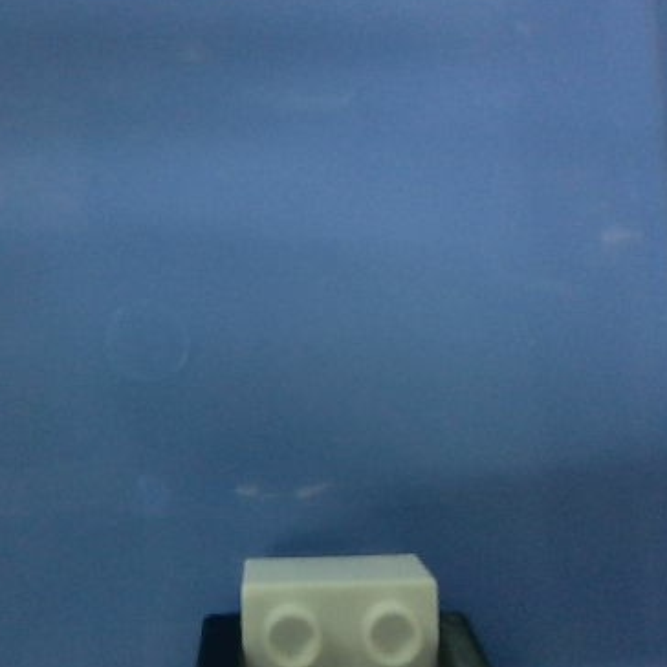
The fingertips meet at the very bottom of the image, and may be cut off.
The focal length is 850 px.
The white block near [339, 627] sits 1.2 inches from the gripper's fingertips.
